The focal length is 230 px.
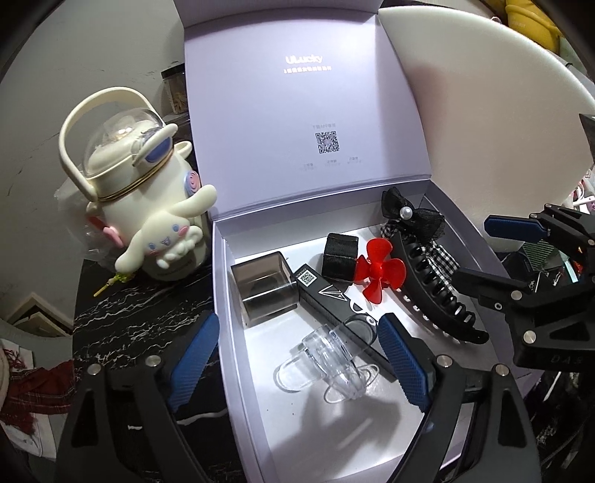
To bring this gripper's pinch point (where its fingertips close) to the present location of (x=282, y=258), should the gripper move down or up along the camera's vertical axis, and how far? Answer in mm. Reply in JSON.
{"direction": "up", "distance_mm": 29}

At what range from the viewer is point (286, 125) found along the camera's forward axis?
0.172 metres

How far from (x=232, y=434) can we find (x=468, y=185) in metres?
0.315

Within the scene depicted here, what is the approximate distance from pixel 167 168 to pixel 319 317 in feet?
0.557

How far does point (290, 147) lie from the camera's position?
0.177 metres

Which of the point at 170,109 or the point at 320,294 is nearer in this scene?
the point at 320,294

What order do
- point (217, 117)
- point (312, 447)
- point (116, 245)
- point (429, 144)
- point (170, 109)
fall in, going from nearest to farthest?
point (312, 447) < point (116, 245) < point (217, 117) < point (429, 144) < point (170, 109)

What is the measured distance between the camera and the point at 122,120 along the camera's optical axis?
0.371ft

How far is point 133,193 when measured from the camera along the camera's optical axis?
12.8 cm

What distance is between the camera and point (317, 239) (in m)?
0.231

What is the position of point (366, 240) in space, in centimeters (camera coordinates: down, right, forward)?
(-1.1, 7.2, 22.6)

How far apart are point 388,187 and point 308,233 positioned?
0.299 ft

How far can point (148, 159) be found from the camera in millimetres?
119

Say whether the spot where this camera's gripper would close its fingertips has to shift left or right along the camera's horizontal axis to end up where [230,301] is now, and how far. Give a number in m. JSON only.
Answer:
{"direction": "left", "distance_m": 0.049}

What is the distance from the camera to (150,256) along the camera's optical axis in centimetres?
15.1

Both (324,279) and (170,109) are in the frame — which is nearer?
(324,279)

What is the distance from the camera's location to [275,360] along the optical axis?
16.3 centimetres

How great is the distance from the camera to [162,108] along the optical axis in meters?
0.281

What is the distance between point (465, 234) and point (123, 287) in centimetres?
37.7

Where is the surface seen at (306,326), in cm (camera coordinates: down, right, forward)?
(6.1, 0.8, 17.9)

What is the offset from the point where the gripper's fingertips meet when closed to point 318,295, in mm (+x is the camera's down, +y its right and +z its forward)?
(-2, 17, 37)

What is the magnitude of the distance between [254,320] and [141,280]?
15.3cm

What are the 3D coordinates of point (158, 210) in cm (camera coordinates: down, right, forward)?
(-2.9, -10.0, 14.2)

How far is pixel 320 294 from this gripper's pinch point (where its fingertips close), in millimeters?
42

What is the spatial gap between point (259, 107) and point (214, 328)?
17.2 cm

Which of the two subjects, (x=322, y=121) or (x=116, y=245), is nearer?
(x=116, y=245)

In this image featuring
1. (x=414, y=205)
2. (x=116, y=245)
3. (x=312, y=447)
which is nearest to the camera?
(x=312, y=447)
